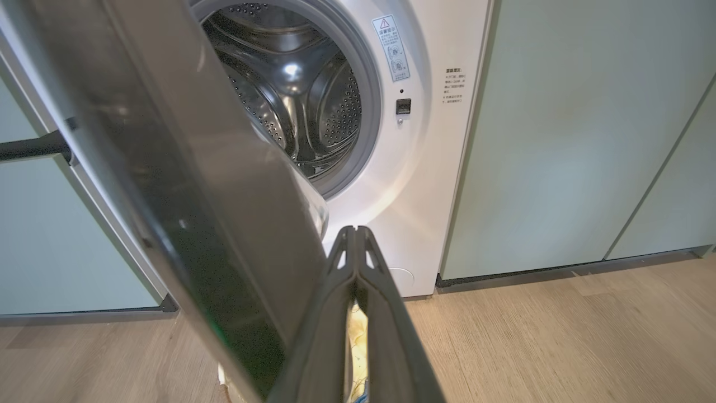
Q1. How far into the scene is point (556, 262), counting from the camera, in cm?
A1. 64.7 cm.

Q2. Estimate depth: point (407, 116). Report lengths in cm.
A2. 41.9 cm.

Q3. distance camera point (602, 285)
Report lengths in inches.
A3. 27.7 in.

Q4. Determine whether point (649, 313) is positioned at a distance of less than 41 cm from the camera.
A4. No.

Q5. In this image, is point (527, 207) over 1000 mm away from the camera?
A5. No.

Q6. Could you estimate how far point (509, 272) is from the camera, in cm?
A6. 64.9 cm.

